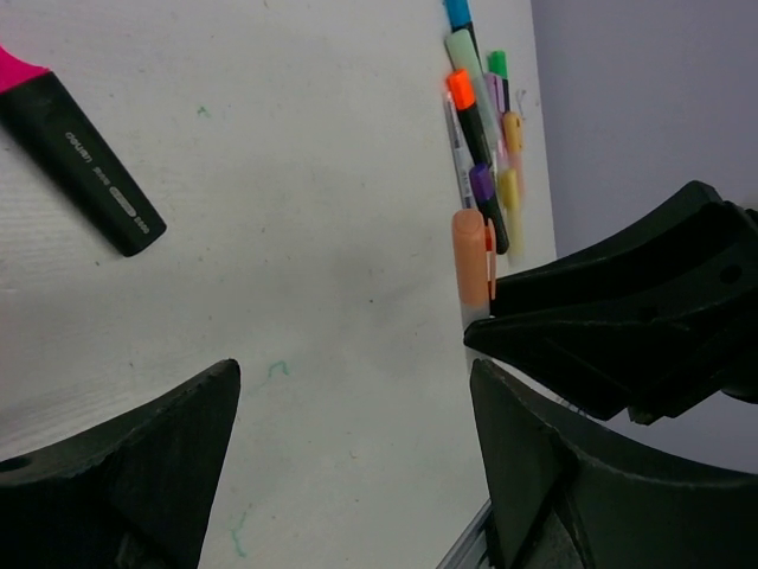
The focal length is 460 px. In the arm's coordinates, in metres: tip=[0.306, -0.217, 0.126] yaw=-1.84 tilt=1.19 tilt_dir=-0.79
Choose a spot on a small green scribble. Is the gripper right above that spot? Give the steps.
Small green scribble: pixel (280, 364)
Spot straight below the gripper: (173, 353)
Offset right in the image ≈ 0.067 m
Offset up in the image ≈ -0.009 m
Image right, in the arm's axes = (cos(yaw), sin(yaw)) = (cos(-1.84), sin(-1.84)) = (-0.266, -0.964)
Image up, in the arm's axes = (-sin(yaw), cos(yaw)) = (0.964, -0.266)
Move = offset right · image right + offset up · image up = 0.067 · (-0.266, -0.964) + (-0.009) · (0.964, -0.266) = (-0.026, -0.062) m
Goal = tip + move = (0.306, -0.217) + (-0.026, -0.062) = (0.280, -0.279) m
Distance to move = √((-0.026)² + (-0.062)²) = 0.067 m
Lined up (within 0.02 m)? 0.067 ≥ 0.02, so no
